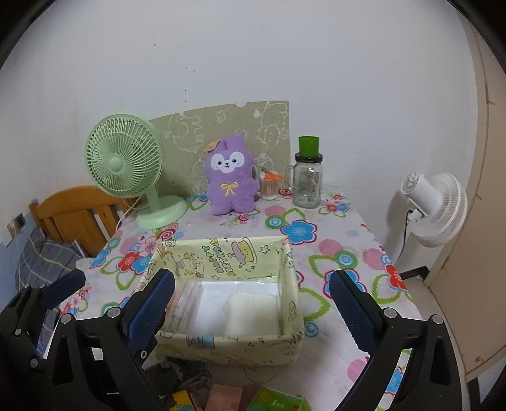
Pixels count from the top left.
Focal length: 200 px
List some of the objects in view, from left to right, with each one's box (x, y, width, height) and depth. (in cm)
- green desk fan: [85, 114, 103, 115], 34.7 cm
- purple plush toy: [204, 136, 55, 79], 49.7 cm
- white sponge: [224, 292, 57, 45], 23.7 cm
- cotton swab container: [259, 169, 24, 32], 53.7 cm
- glass jar: [285, 153, 38, 56], 47.1 cm
- green plastic cup: [299, 136, 20, 22], 43.2 cm

